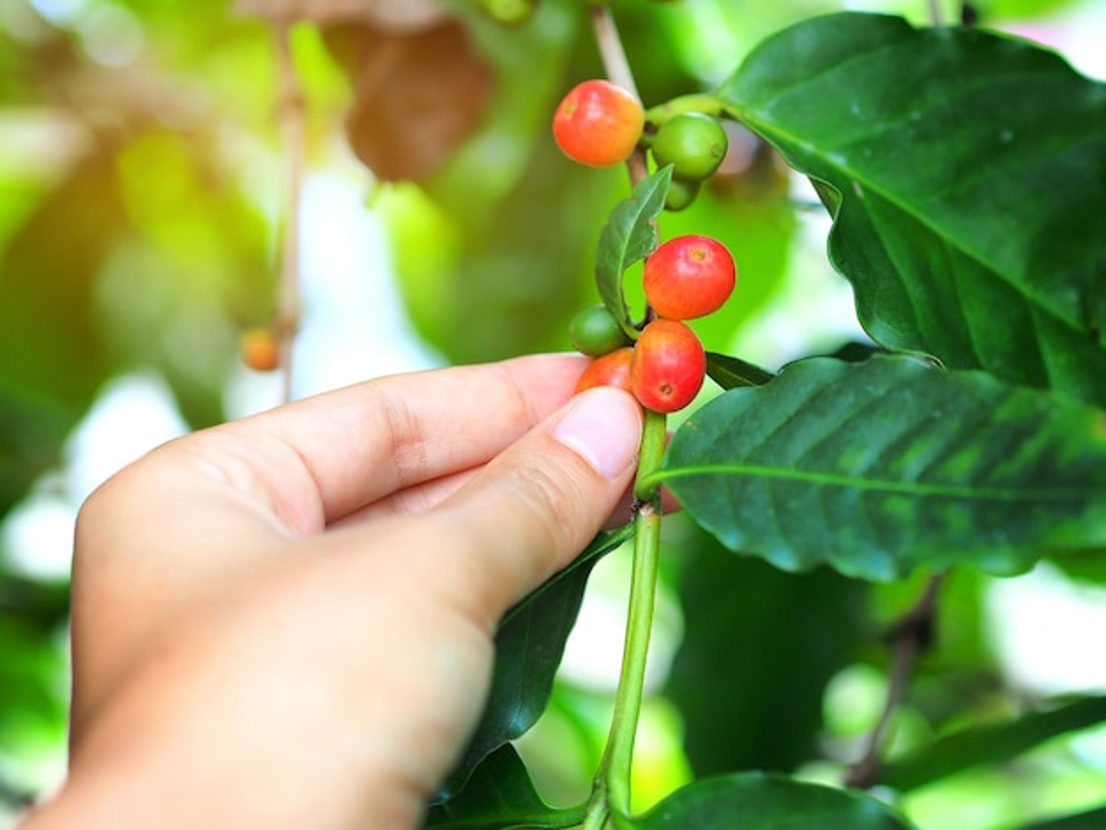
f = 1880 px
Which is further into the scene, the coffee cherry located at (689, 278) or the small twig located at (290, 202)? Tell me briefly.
Probably the small twig.

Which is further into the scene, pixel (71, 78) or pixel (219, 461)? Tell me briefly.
Probably pixel (71, 78).

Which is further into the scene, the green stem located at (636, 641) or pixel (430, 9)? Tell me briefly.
Probably pixel (430, 9).

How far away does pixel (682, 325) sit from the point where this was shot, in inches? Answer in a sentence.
That's 12.1in.

